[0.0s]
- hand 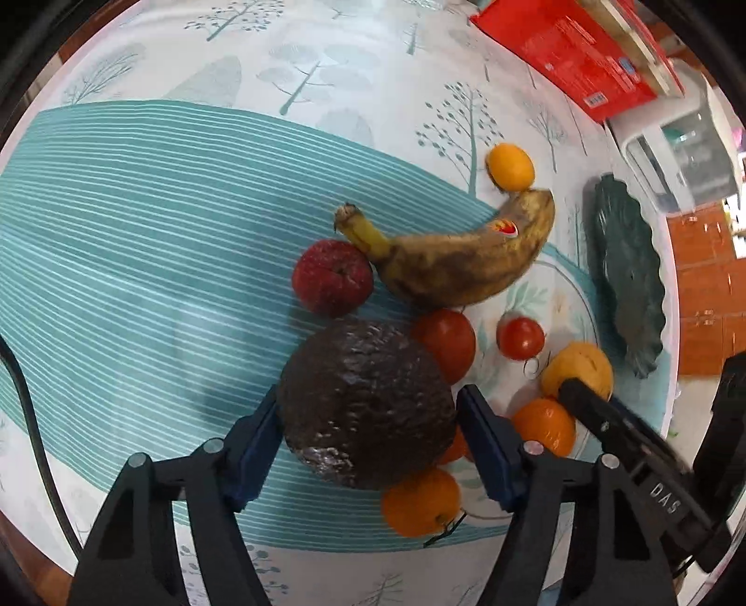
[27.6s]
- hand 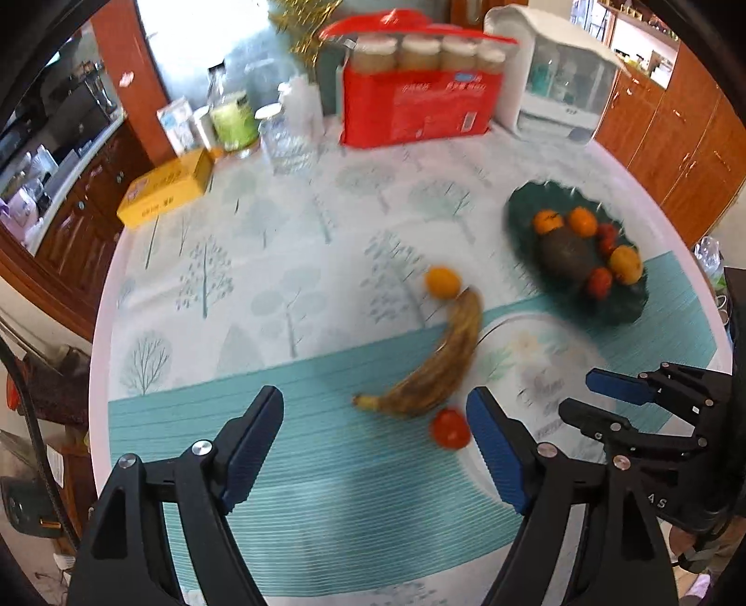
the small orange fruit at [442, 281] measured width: 4 cm.
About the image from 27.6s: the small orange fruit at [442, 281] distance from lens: 27 cm.
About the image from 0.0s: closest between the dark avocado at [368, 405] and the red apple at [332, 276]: The dark avocado.
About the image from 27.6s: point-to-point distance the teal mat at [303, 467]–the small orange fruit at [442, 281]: 21 cm.
